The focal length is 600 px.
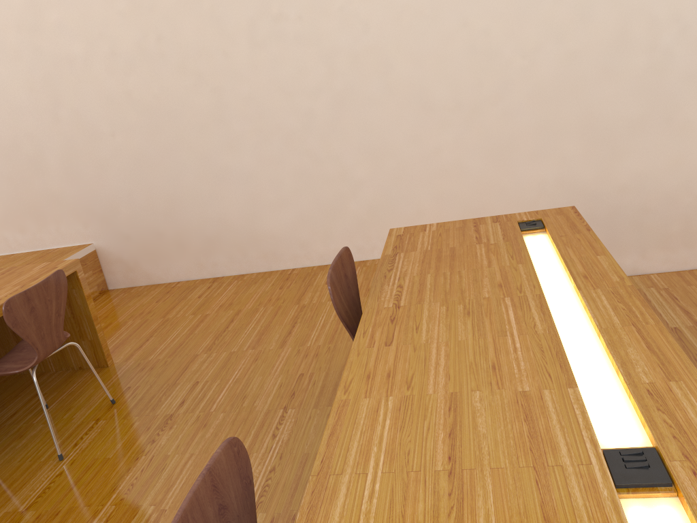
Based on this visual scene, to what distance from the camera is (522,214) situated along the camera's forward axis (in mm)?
2450

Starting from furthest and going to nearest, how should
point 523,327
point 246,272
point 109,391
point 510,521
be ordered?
point 246,272 > point 109,391 > point 523,327 > point 510,521

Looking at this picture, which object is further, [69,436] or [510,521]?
[69,436]

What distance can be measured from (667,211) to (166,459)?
3223mm

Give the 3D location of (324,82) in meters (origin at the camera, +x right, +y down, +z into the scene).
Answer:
(-0.15, -1.13, 3.81)

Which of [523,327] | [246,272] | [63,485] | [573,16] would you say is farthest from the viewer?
[246,272]

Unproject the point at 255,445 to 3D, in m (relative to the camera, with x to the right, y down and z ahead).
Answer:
(-0.36, 0.70, 2.31)

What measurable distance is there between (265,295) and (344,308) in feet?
6.42

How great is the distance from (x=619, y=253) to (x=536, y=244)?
80.1 inches

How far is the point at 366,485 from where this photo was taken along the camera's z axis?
1.07 m

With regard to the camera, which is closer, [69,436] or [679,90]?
[69,436]

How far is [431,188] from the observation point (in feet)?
12.9

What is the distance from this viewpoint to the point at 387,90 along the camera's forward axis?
12.4 feet

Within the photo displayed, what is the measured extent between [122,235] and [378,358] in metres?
3.40

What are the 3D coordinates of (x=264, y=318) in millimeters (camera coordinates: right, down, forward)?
(-487, 329, 3494)

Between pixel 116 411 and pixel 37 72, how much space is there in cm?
260

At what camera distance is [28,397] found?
305cm

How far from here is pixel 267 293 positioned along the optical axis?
3877 millimetres

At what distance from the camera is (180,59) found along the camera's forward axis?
3909 millimetres

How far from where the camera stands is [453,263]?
6.76 feet

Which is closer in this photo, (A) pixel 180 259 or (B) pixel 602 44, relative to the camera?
(B) pixel 602 44

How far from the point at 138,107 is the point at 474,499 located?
3755 millimetres

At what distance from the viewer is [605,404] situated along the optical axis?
1.21 meters
